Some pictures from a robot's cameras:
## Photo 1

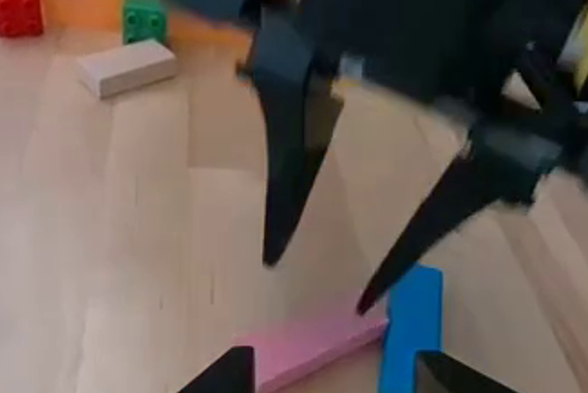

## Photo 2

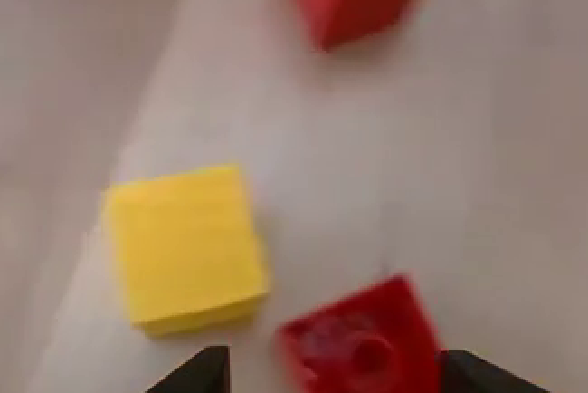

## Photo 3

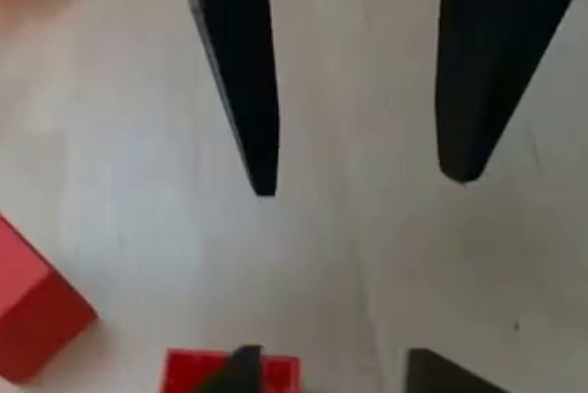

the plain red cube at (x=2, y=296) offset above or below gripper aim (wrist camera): Up by 0.001 meters.
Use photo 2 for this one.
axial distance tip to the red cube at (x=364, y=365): 0.018 meters.
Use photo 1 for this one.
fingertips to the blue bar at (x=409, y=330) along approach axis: 0.150 meters.
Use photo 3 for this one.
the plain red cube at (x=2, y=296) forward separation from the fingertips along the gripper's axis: 0.037 meters.
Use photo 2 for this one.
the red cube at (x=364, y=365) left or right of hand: Right.
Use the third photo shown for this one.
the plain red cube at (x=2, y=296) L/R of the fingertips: Left.
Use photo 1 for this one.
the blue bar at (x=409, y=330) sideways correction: Right by 0.056 meters.
